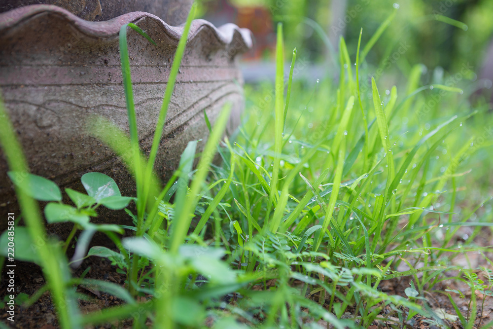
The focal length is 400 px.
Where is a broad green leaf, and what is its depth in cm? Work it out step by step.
Location: (36, 186)
Opposite edges: (7, 173), (61, 197)
Size in the image = sqrt((61 - 7)^2 + (197 - 173)^2) = 59 px
True size: about 3.5 cm
Depth = focal length * true size / size in the image = 400 * 3.5 / 59 = 23.7 cm
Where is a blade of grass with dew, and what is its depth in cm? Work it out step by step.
Location: (277, 119)
Opposite edges: (265, 225), (281, 24)
Size in the image = sqrt((281 - 265)^2 + (225 - 24)^2) = 202 px
True size: about 14.9 cm
Depth = focal length * true size / size in the image = 400 * 14.9 / 202 = 29.5 cm
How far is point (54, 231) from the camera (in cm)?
29.1
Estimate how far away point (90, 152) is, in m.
0.282
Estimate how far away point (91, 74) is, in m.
0.281
